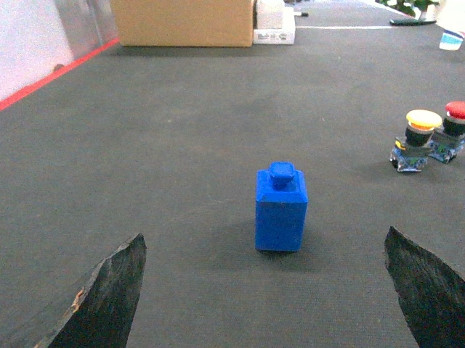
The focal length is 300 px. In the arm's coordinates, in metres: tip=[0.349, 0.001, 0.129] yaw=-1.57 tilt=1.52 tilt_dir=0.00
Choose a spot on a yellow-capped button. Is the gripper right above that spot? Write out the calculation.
Yellow-capped button: pixel (423, 119)
Going straight down, the gripper lands: below the picture
Error right in the picture ≈ 0.216 m
Error up in the picture ≈ 0.266 m
Picture right, in the arm's axes = (cos(yaw), sin(yaw)) = (cos(-1.57), sin(-1.57)) = (0.001, -1.000)
Picture up, in the arm's axes = (-sin(yaw), cos(yaw)) = (1.000, 0.001)
Move = error right × picture right + error up × picture up = 0.216 × (0.001, -1.000) + 0.266 × (1.000, 0.001) = (0.266, -0.216) m
Goal = tip + move = (0.349, 0.001) + (0.266, -0.216) = (0.615, -0.215) m
Length of the move = √(0.266² + (-0.216)²) = 0.343 m
Lined up (within 0.02 m)? 0.343 ≥ 0.02, so no
